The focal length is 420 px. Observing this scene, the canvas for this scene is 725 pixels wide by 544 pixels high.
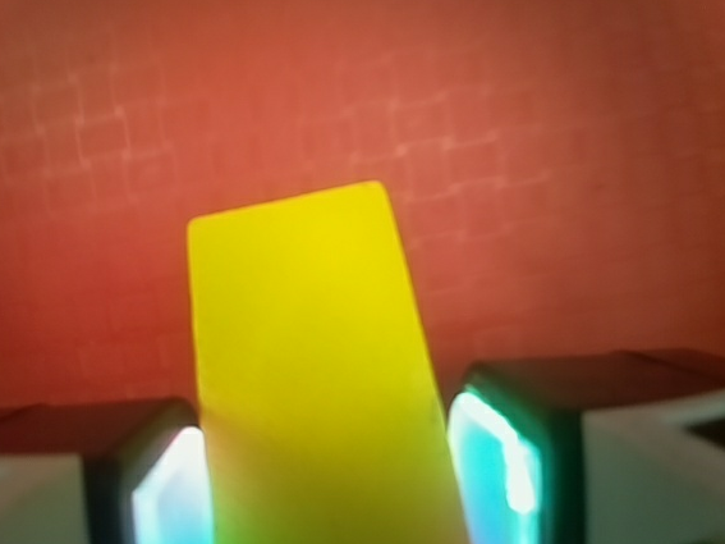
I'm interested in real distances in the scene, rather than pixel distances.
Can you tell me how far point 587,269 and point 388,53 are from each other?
5.3 centimetres

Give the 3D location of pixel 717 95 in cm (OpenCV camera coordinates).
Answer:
(7.0, -3.4, 7.9)

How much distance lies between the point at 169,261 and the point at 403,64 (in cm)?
5.5

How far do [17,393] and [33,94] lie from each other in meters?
0.058

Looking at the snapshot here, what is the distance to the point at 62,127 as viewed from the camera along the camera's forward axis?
7.2cm

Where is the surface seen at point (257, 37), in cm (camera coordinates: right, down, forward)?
(-1.9, -4.2, 7.3)

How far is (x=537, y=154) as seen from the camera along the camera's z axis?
77mm

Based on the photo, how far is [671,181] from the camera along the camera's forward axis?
78mm

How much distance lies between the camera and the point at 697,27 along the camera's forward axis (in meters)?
0.078

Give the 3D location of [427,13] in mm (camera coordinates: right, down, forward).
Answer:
(12, -46, 75)

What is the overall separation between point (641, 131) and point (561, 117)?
0.016m

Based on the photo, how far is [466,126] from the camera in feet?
0.249

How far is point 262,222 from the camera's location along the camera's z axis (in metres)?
0.069

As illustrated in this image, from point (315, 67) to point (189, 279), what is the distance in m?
0.044

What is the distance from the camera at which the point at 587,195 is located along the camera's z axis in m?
0.077

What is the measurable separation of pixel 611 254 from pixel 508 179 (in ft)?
0.078

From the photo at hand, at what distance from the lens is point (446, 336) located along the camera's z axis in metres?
0.077

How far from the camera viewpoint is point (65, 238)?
0.239 feet
